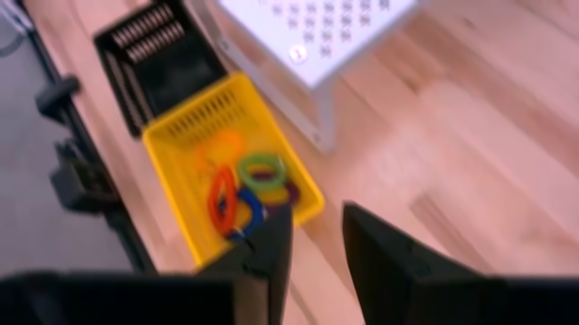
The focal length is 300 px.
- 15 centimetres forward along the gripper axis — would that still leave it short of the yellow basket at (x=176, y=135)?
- Yes
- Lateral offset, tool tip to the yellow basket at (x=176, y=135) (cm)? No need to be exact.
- Maybe 13 centimetres to the left.
